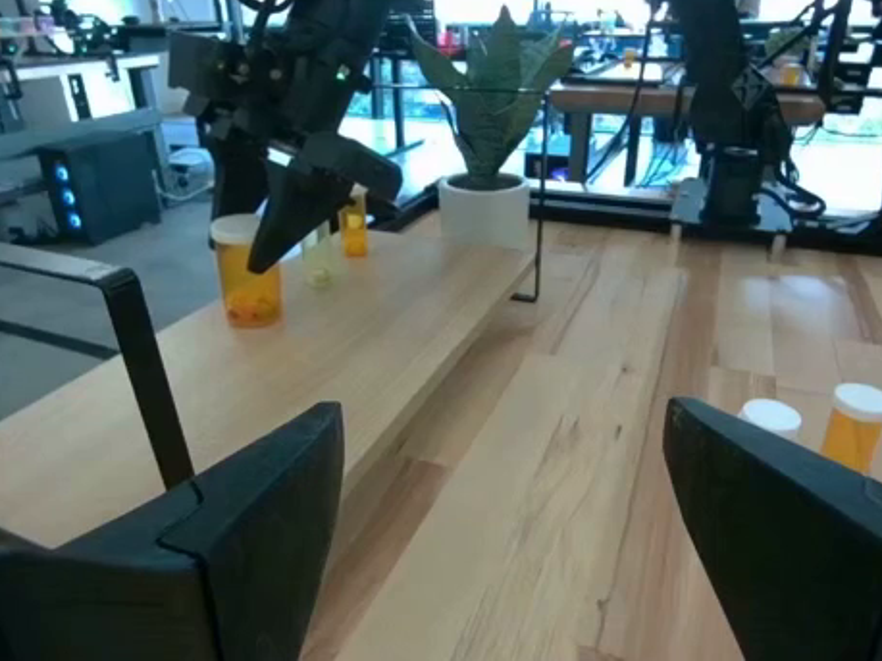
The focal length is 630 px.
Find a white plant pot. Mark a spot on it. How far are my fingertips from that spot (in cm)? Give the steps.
Where the fingertips would meet: at (505, 429), depth ≈ 11.0 cm
White plant pot: at (486, 216), depth ≈ 62.1 cm
Forward = object depth − fingertip depth = 62.1 − 11.0 = 51.1 cm
Right of the fingertips ≈ 2.9 cm
Down from the fingertips ≈ -12.2 cm
Straight-line distance = √(forward² + right² + down²) = √(51.1² + 2.9² + (-12.2)²) = 52.6 cm
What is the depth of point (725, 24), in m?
0.580
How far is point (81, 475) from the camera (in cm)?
29.6
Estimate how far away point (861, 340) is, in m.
0.491
